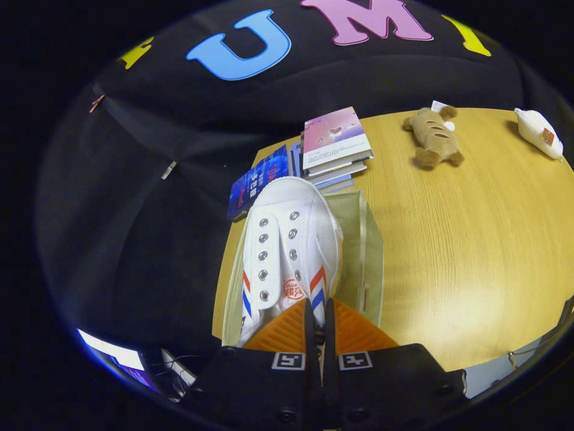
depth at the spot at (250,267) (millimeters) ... 153
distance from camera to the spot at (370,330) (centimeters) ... 8.5
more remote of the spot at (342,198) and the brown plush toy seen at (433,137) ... brown plush toy seen at (433,137)
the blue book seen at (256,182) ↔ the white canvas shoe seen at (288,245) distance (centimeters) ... 49.6
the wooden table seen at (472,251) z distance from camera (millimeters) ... 223
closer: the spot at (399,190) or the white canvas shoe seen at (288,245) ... white canvas shoe seen at (288,245)
